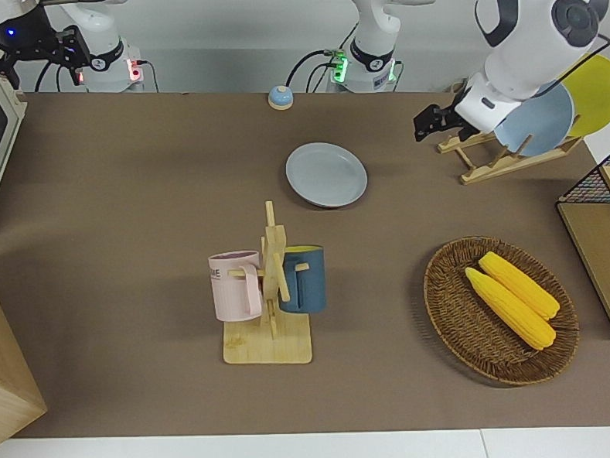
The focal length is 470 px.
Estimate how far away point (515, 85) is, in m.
0.695
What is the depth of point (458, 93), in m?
0.809
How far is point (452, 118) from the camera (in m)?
0.833
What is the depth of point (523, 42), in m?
0.648
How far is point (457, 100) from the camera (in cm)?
80.7
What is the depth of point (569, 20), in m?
0.608
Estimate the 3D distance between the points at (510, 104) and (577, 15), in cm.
15.1
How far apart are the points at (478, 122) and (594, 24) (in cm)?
18.5
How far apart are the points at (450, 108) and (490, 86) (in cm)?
10.9
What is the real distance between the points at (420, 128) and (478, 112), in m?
0.141
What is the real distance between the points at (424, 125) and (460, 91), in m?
0.083
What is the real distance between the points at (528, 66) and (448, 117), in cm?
18.4
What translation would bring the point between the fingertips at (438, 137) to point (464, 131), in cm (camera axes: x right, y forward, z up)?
4.5, -1.1, 1.0
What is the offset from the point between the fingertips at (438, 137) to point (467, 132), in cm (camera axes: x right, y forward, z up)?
4.6, -2.1, 0.7
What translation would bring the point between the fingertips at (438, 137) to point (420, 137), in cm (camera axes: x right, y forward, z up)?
-4.6, -2.6, -0.2
